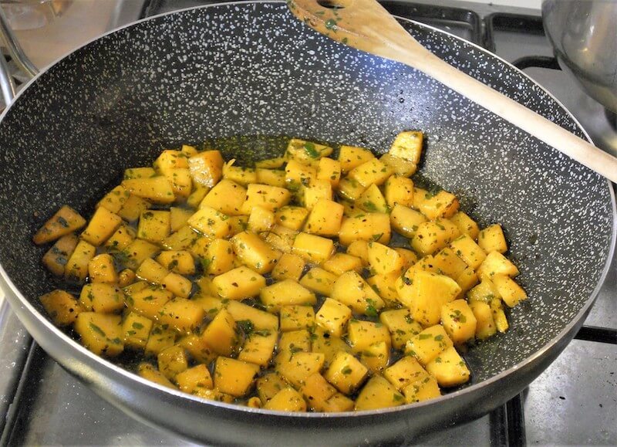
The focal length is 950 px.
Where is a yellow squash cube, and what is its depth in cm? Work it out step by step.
Position in the image: (285, 295)
Endpoints: (259, 296), (314, 294)
Span in pixels = sqrt((314 - 259)**2 + (296 - 294)**2) = 55 px
Real span ~ 2.4 cm
Distance from the camera = focal length * real span / span in pixels = 950 * 2.4 / 55 = 41.5 cm
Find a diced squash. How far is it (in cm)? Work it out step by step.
Position in the image: (426, 295)
Endpoints: (399, 294), (456, 295)
Span in pixels = sqrt((456 - 399)**2 + (295 - 294)**2) = 57 px
Real span ~ 2.5 cm
Distance from the camera = focal length * real span / span in pixels = 950 * 2.5 / 57 = 41.7 cm
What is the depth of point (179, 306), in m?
0.408
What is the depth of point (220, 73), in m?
0.484
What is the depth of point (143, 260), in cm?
43.6
